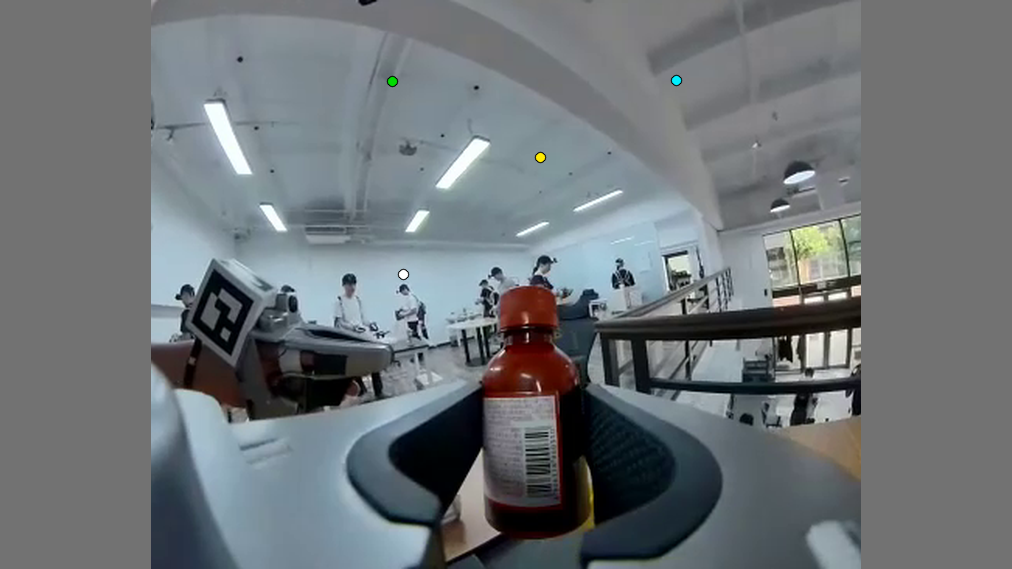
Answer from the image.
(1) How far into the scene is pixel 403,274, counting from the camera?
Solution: Roughly 6.11 m.
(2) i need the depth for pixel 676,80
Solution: It's roughly 2.07 m from the lens.
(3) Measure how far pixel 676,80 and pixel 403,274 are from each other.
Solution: Roughly 6.96 m in a straight line.
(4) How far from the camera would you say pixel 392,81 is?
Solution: Pixel 392,81 sits about 1.91 m away.
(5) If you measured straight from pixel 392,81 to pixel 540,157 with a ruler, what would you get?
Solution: 3.04 m
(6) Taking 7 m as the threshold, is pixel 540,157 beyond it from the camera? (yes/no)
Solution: no
